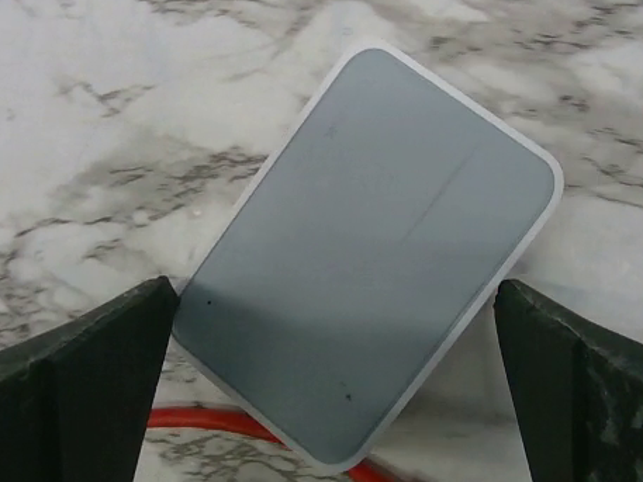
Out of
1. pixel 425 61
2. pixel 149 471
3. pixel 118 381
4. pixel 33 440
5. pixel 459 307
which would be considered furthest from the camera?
pixel 149 471

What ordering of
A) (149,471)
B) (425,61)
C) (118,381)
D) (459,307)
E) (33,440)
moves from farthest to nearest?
1. (149,471)
2. (425,61)
3. (459,307)
4. (118,381)
5. (33,440)

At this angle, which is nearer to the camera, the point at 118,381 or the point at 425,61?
the point at 118,381

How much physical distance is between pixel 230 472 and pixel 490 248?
0.357 feet

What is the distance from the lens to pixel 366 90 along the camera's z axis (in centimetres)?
14.5

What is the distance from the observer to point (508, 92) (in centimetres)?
15.9

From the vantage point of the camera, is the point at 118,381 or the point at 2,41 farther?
the point at 2,41

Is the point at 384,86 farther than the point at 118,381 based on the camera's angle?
Yes

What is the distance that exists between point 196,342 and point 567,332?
9.7cm

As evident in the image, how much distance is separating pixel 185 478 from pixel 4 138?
13.1cm

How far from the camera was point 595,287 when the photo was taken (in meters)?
0.154

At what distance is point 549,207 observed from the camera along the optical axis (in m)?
0.137

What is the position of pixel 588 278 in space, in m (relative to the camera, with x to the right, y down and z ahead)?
(0.077, 0.011, 0.154)

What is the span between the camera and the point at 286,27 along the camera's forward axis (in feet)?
0.568

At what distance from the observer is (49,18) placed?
191mm

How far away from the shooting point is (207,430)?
0.590 feet

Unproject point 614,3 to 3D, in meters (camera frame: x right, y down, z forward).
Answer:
(0.085, -0.069, 0.152)

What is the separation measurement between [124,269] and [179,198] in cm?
3.0

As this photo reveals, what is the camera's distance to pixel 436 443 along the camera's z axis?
0.539 feet

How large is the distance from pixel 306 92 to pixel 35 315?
11.9cm

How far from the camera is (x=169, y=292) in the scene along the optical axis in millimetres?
153

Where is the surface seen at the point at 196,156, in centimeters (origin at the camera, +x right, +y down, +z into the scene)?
(-4.0, -2.7, 18.0)

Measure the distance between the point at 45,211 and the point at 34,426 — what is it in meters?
0.120
